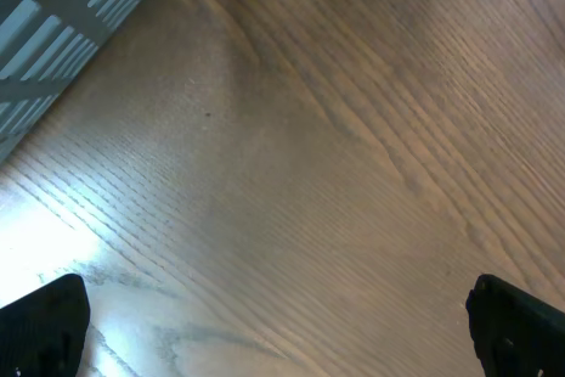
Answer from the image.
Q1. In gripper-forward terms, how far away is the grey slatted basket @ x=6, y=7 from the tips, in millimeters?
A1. 47 millimeters forward.

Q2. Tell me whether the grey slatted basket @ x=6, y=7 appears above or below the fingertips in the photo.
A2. In the photo, the grey slatted basket @ x=6, y=7 is above the fingertips.

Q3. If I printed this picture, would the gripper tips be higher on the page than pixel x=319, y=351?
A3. Yes.

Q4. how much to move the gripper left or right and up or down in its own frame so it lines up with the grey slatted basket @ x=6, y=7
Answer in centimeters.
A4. It's 7.5 centimeters to the left and 6.2 centimeters up in the gripper's frame.

